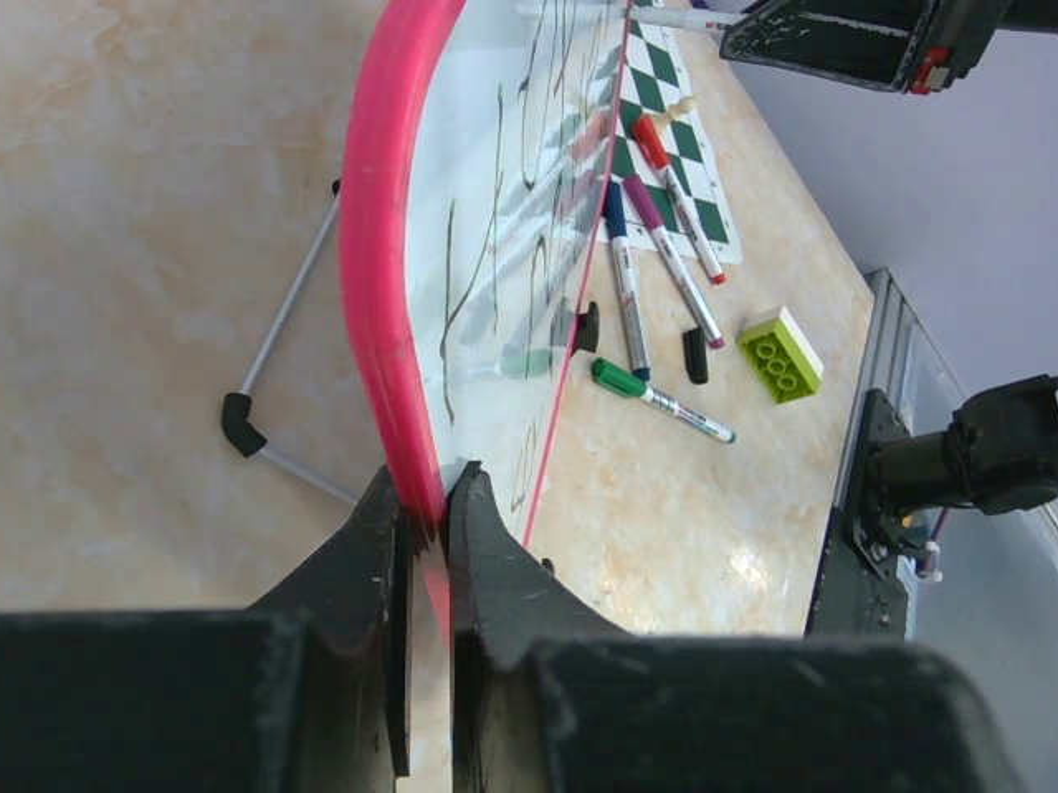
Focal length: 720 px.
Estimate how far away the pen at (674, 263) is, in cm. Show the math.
Real size ≈ 14.1 cm
Edge pixels: (628, 176), (719, 347)
Apparent size = √((719 − 628)² + (347 − 176)²) = 194 px
Depth = focal length × real size / apparent size = 720 × 14.1 / 194 = 52.3 cm
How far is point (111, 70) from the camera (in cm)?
29.3
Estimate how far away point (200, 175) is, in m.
0.30
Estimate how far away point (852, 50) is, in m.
0.33
